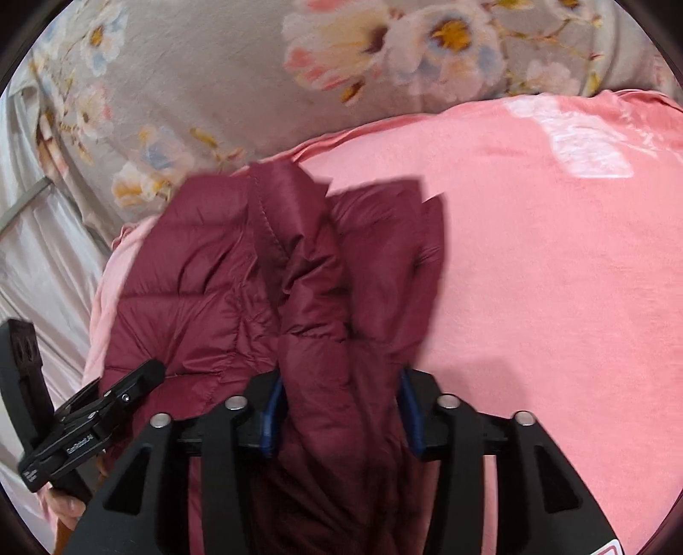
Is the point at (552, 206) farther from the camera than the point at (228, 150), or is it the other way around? the point at (228, 150)
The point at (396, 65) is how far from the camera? 29.3 cm
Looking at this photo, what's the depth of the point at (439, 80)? 31.5 cm
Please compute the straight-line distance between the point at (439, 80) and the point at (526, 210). 30.6 cm
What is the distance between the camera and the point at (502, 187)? 20.7 cm
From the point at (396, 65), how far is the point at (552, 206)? 31.0 cm
